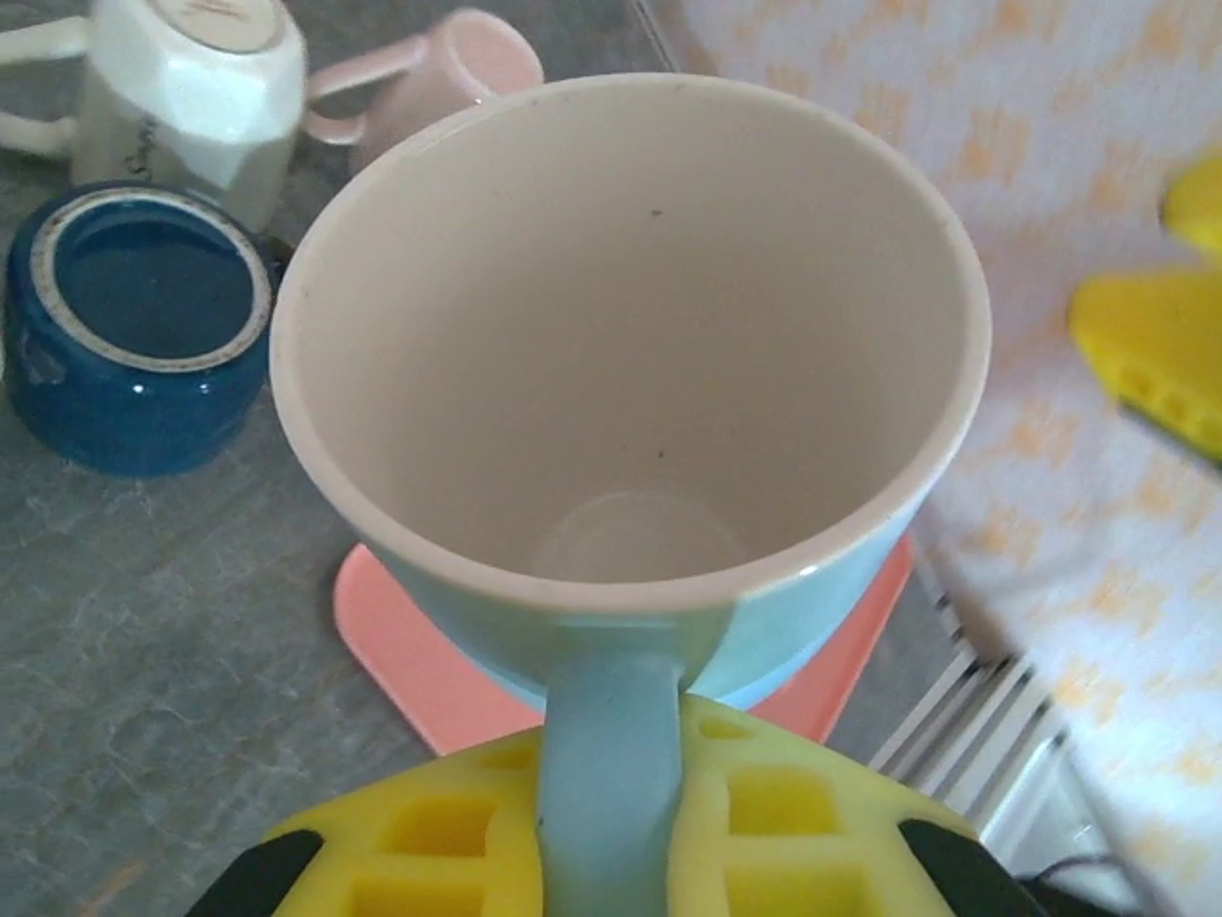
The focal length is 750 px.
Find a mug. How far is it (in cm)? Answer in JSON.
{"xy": [472, 58], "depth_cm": 34.9}
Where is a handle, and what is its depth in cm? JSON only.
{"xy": [58, 39], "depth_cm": 27.0}
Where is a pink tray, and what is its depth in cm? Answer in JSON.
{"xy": [447, 698], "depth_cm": 34.8}
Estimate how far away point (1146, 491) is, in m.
0.545
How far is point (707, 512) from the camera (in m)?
0.152
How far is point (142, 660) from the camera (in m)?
0.288
